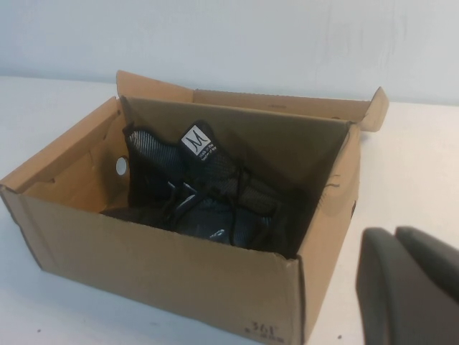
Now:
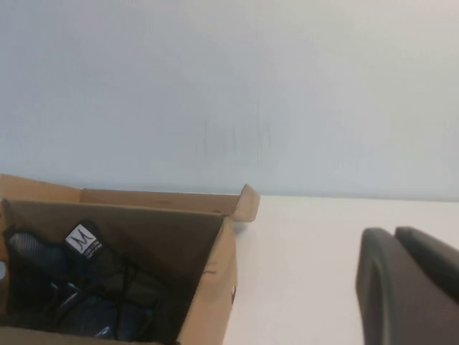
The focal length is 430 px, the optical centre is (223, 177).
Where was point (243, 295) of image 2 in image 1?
[363, 211]
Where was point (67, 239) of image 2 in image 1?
[182, 140]
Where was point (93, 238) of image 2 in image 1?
[208, 141]
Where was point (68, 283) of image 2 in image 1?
[184, 184]
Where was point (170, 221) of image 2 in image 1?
[287, 127]
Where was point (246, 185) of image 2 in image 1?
[379, 89]
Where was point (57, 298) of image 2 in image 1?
[174, 197]
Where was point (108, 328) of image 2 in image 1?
[223, 230]
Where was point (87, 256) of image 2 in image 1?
[202, 158]
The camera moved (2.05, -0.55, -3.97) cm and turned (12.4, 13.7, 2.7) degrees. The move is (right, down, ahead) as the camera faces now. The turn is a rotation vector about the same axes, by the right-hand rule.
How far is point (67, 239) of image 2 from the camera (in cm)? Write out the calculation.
In image 1: (182, 140)
Lens distortion: small
Corrected for the turn = (182, 140) rotated by (-12.4, -13.7, -2.7) degrees = (73, 239)
Shift in x = 73 - 67 = 6 px, too small to triangulate
Depth ≈ 51.8 cm
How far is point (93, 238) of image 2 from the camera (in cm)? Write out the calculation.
In image 1: (208, 141)
Lens distortion: small
Corrected for the turn = (208, 141) rotated by (-12.4, -13.7, -2.7) degrees = (102, 239)
Shift in x = 102 - 93 = 9 px, too small to triangulate
Depth ≈ 51.8 cm
